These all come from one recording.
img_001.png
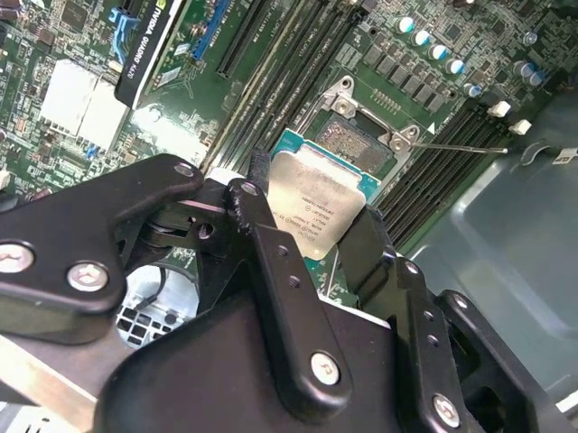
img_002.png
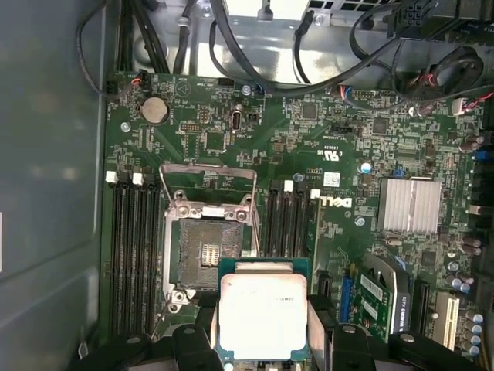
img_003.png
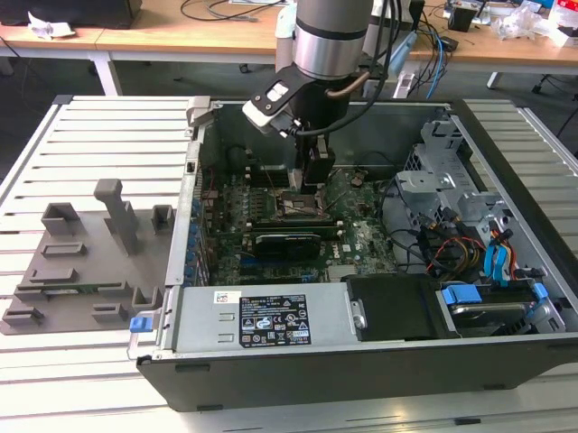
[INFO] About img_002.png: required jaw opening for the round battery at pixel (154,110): 2 cm
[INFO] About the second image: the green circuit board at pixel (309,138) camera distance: 25 cm
